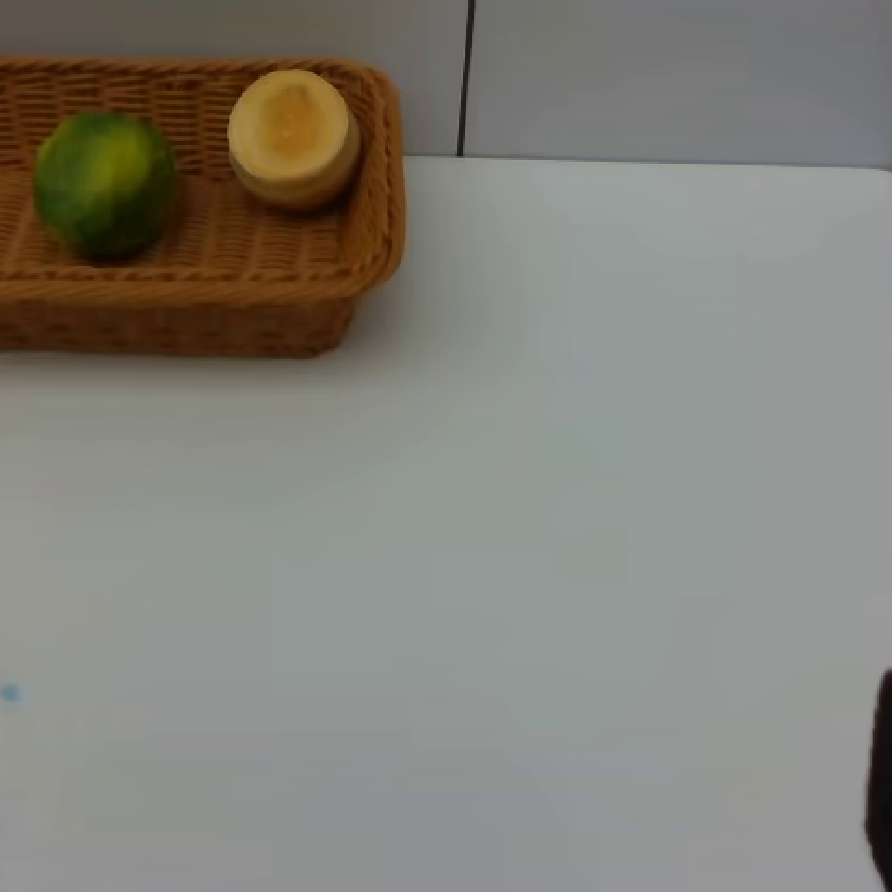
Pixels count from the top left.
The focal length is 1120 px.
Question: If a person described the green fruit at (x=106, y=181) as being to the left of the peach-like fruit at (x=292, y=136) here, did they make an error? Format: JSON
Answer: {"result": "no"}

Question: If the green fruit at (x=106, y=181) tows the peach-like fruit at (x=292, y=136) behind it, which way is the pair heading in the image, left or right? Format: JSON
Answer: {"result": "left"}

